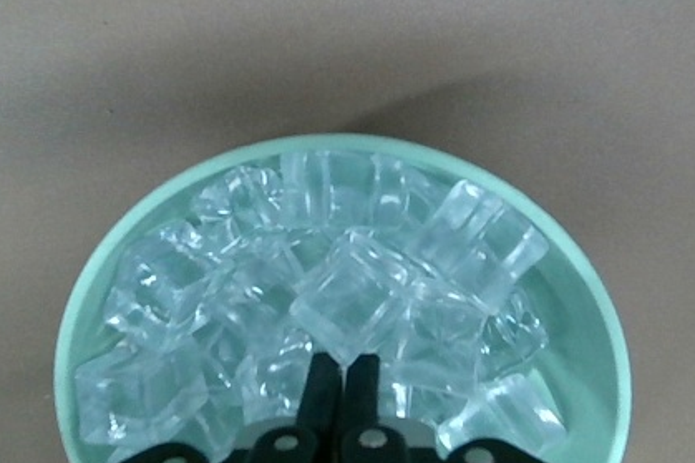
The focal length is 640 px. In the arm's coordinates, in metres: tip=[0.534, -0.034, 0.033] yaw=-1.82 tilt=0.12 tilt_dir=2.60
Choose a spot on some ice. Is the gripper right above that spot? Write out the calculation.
Ice: at (334, 321)
Going straight down, the gripper lands at: (355, 321)
Error right in the image ≈ -0.003 m
Error up in the image ≈ 0.016 m
Image right, in the arm's axes = (cos(yaw), sin(yaw)) = (cos(-1.82), sin(-1.82)) = (-0.247, -0.969)
Image up, in the arm's axes = (-sin(yaw), cos(yaw)) = (0.969, -0.247)
Move = error right × image right + error up × image up = -0.003 × (-0.247, -0.969) + 0.016 × (0.969, -0.247) = (0.016, -0.001) m
Goal = tip + move = (0.534, -0.034) + (0.016, -0.001) = (0.550, -0.035) m
Length of the move = √(0.016² + (-0.001)²) = 0.016 m
Lined up (within 0.02 m)? 0.016 < 0.02, so yes
